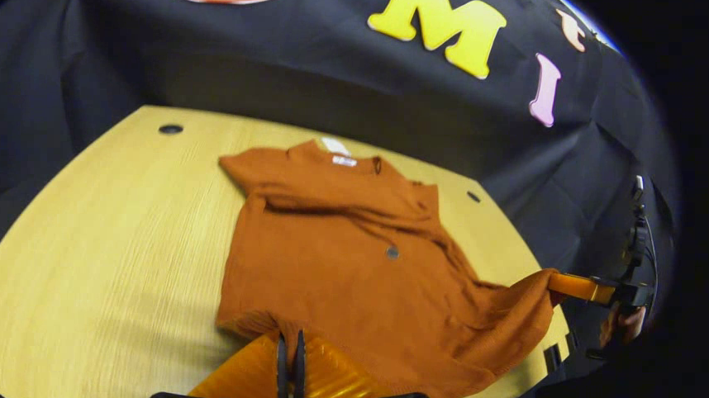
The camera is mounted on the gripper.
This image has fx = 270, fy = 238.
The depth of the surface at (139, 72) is 39.2 cm.
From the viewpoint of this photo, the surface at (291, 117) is 60.1 cm away.
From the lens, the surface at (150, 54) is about 37.0 cm away.
